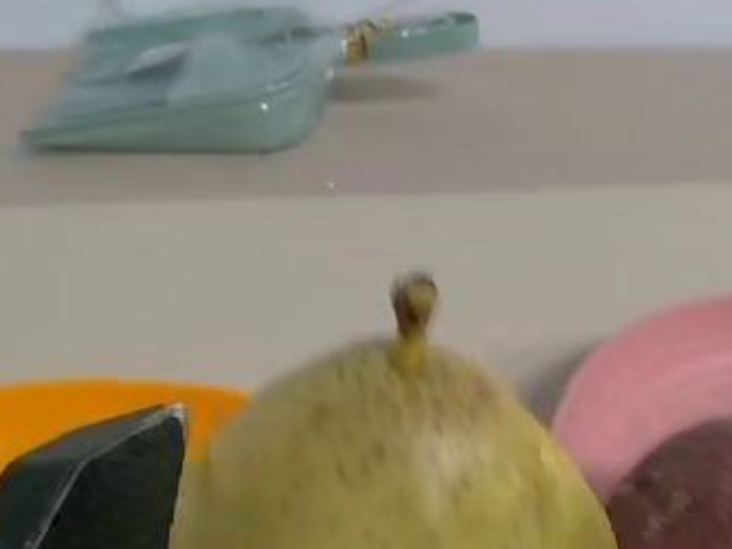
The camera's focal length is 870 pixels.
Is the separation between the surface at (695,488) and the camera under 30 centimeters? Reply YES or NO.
YES
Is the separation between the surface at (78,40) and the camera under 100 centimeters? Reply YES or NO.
YES
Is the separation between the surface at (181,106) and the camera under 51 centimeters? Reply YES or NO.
YES
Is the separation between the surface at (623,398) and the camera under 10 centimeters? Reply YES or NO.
NO
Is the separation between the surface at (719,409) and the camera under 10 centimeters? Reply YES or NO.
NO
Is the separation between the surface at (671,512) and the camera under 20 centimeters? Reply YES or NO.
YES
